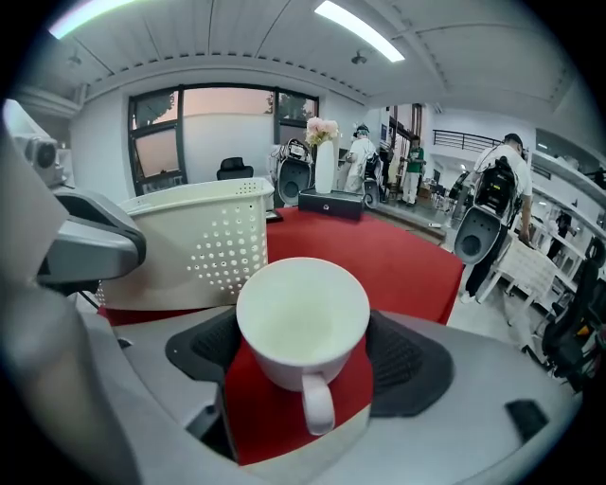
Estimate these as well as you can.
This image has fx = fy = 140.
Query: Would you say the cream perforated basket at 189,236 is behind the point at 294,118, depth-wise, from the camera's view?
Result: no
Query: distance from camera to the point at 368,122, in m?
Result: 2.802 m
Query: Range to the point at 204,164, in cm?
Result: 198.7 cm
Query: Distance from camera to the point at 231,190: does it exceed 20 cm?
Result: yes
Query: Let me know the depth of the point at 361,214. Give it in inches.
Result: 18.2 in
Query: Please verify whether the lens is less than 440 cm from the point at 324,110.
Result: yes
